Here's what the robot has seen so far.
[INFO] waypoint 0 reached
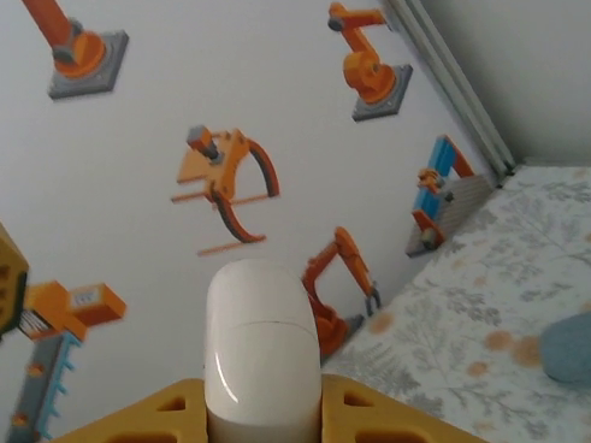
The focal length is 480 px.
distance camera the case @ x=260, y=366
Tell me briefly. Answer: Roughly 75 mm.
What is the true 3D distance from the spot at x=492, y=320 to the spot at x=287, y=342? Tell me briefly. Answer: Estimated: 524 mm.
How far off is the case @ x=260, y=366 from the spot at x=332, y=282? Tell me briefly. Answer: It's about 677 mm.
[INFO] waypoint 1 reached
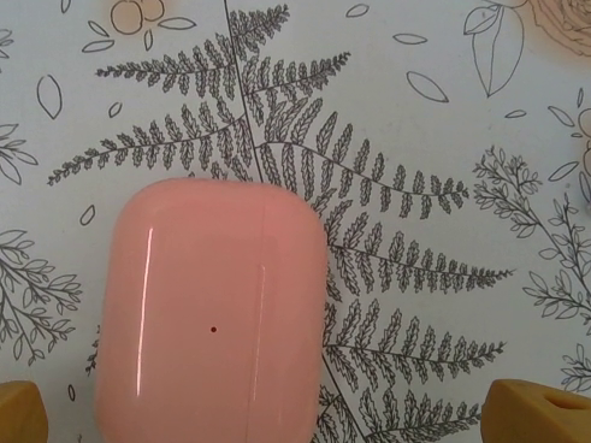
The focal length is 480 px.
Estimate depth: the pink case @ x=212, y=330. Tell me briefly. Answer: Somewhere near 87 mm.
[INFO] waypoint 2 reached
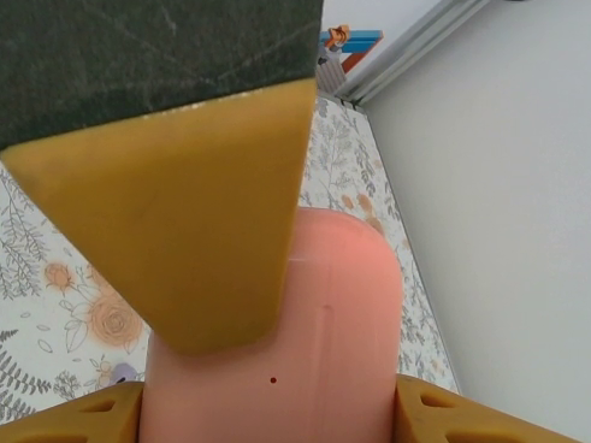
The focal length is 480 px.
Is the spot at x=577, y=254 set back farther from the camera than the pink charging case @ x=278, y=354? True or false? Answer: true
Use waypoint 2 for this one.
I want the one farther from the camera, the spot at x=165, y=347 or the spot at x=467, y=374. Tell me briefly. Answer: My answer is the spot at x=467, y=374.
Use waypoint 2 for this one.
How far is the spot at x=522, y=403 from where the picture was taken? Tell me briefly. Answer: About 625 mm.
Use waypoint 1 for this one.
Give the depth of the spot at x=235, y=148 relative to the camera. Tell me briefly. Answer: 114 mm.
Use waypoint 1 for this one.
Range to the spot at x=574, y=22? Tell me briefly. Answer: Close to 135 mm.
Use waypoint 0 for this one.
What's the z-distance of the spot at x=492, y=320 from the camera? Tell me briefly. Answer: It's 544 mm away.
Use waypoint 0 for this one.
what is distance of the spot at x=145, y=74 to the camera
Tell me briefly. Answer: It's 610 mm away.
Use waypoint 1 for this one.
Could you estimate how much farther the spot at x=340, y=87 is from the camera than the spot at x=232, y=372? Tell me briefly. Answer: I'd say 31 mm.
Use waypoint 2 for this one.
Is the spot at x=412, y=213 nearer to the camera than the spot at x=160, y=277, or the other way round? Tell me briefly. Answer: The closer one is the spot at x=160, y=277.
